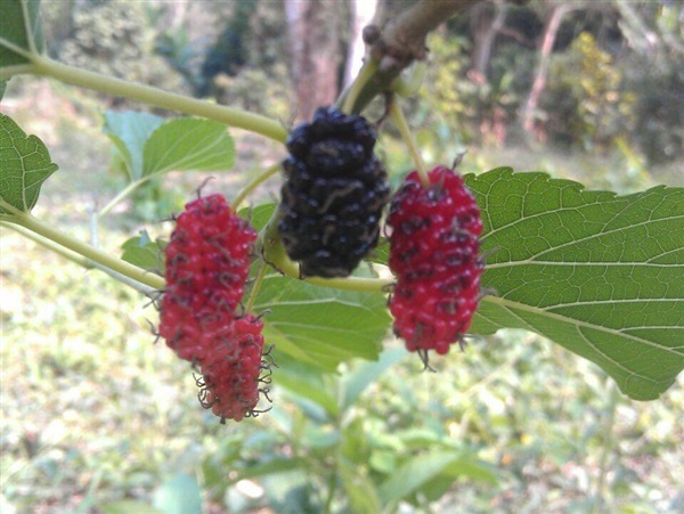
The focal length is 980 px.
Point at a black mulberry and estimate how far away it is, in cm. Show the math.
Location: (331, 194)
Edges: (326, 276), (338, 109)
Size in the image = sqrt((338 - 326)**2 + (276 - 109)**2) = 167 px
Actual size ~ 2.2 cm
Depth = focal length * actual size / size in the image = 980 * 2.2 / 167 = 12.9 cm
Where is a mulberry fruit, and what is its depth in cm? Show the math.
Location: (433, 260)
Edges: (424, 358), (438, 166)
Size in the image = sqrt((438 - 424)**2 + (358 - 166)**2) = 193 px
Actual size ~ 2.5 cm
Depth = focal length * actual size / size in the image = 980 * 2.5 / 193 = 12.7 cm
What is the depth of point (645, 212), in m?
0.164
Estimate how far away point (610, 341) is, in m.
0.185
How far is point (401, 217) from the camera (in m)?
0.132
